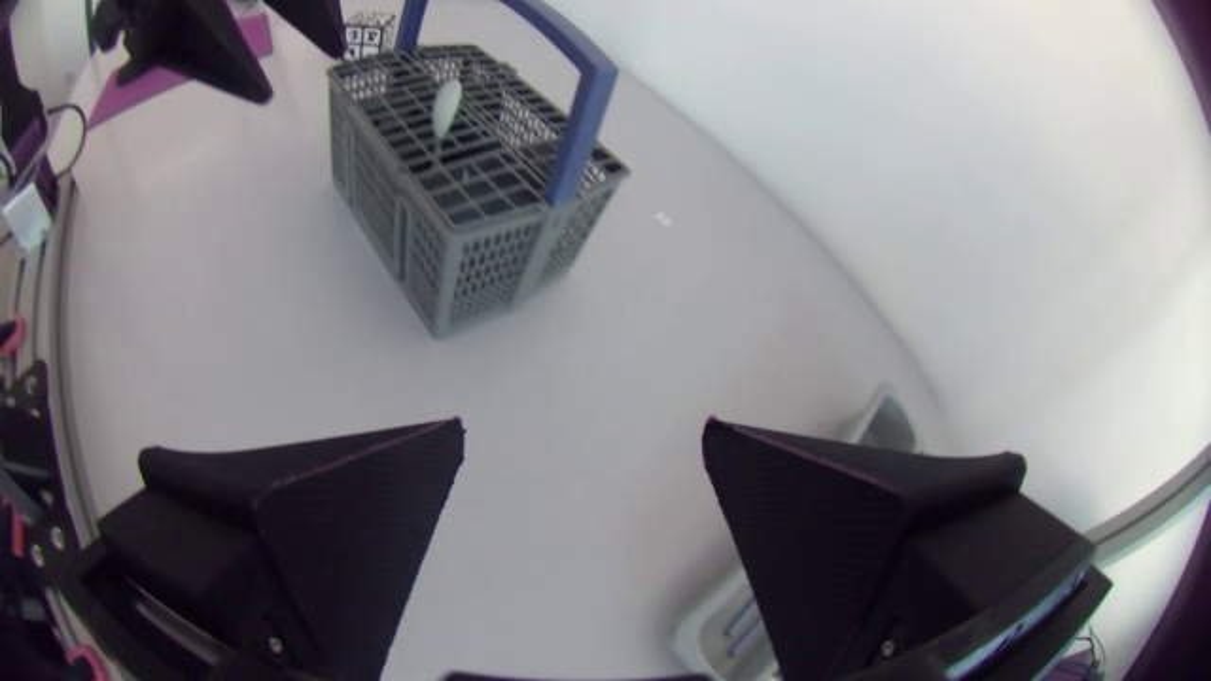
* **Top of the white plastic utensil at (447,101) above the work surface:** 15.4 centimeters
